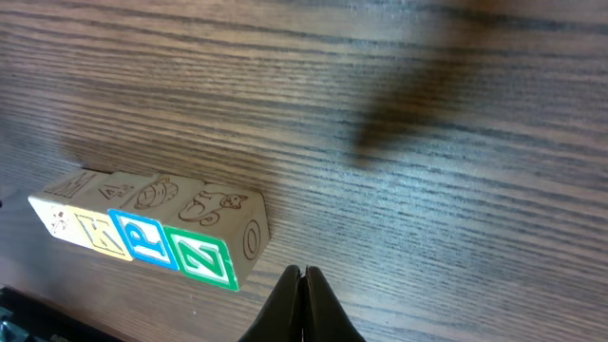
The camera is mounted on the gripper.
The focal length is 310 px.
If the green-faced block located at <199, 250> slid into the yellow block located at <93, 222>, which way would the yellow block located at <93, 222> get knocked from the camera's view, left or right?
Left
A guess about which side of the green-faced block located at <199, 250> the yellow block located at <93, 222> is on turned out correct. Which side was guessed, right or left?
Left
